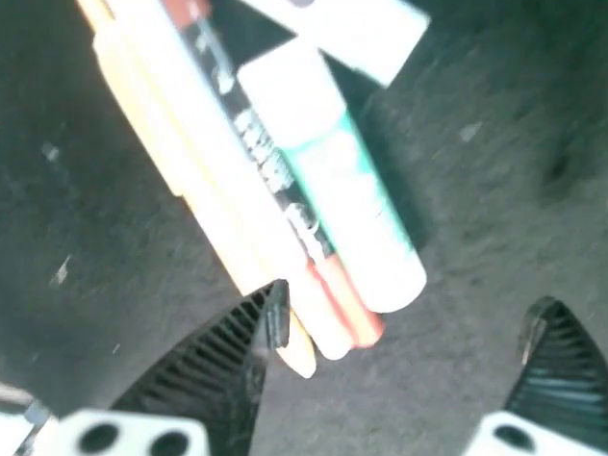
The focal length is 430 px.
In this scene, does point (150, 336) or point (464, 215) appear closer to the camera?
point (464, 215)

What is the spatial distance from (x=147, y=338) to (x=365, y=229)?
0.124 m

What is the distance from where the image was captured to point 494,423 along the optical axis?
2.80 inches

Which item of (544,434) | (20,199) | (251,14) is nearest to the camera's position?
(544,434)

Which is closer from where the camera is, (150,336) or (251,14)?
(251,14)

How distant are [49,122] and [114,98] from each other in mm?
29

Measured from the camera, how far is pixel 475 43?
0.378 ft

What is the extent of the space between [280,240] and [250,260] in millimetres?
19

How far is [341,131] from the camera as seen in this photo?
0.396 feet

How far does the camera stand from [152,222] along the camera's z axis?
16.9 centimetres

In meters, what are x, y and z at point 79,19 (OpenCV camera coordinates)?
(-0.068, -0.063, 0.133)

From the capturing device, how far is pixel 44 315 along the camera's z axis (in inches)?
7.92

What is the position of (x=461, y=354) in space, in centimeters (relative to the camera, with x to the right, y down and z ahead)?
(6.2, 5.0, 17.1)

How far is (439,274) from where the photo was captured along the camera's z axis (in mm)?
154

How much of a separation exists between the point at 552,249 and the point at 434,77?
2.82 inches

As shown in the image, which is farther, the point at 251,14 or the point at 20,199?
the point at 20,199

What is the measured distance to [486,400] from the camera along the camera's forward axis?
18.2cm

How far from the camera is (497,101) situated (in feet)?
0.400

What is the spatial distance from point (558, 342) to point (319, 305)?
8.0cm

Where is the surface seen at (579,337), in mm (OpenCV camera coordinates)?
(64, 25, 99)

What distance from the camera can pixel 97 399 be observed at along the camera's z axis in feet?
0.740

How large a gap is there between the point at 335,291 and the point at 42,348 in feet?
0.504

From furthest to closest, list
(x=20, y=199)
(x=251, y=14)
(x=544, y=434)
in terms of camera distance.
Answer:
(x=20, y=199) → (x=251, y=14) → (x=544, y=434)
